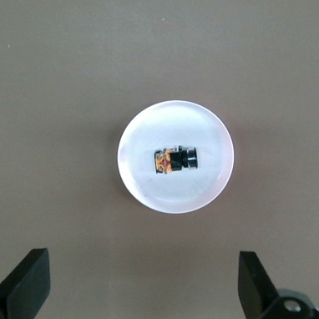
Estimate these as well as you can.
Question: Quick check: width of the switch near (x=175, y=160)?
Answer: roughly 1.4 inches

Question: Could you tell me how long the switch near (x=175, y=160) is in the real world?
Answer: Estimated 2.6 inches.

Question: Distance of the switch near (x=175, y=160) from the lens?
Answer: The switch near (x=175, y=160) sits about 19.7 inches away.

